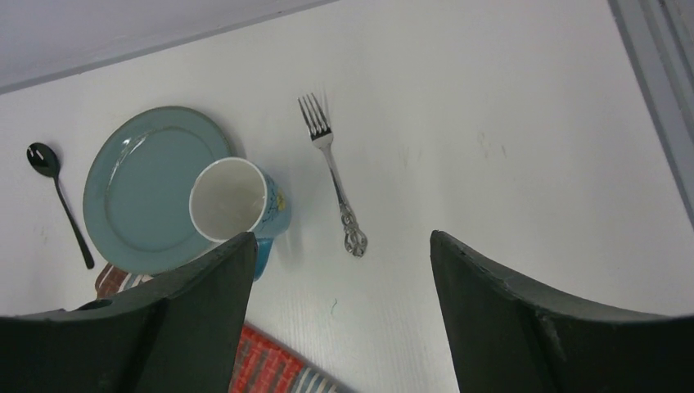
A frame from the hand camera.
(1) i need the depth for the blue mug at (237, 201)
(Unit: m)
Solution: Around 0.41 meters.
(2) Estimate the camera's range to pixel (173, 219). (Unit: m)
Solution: Around 0.45 meters.
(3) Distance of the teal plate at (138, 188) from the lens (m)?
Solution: Around 0.47 meters.
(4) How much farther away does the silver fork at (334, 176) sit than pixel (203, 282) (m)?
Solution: Around 0.33 meters.
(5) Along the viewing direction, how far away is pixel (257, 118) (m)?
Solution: Around 0.46 meters.
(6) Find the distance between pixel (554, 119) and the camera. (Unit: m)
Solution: Around 0.39 meters.
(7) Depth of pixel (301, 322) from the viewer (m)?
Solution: Around 0.40 meters.
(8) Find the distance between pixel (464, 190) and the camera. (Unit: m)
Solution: Around 0.39 meters.
